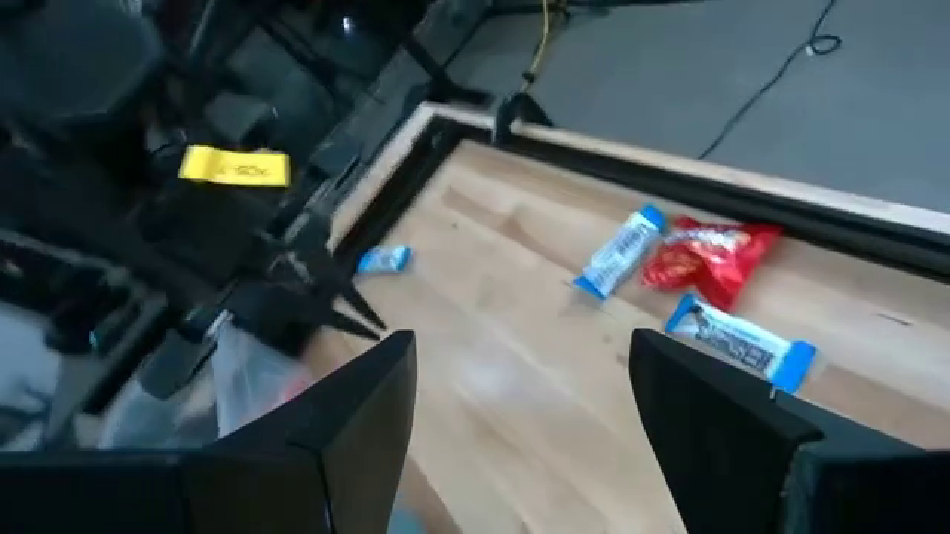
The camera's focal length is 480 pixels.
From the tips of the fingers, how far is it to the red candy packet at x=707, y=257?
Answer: 27.8 cm
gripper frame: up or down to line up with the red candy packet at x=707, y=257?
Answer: down
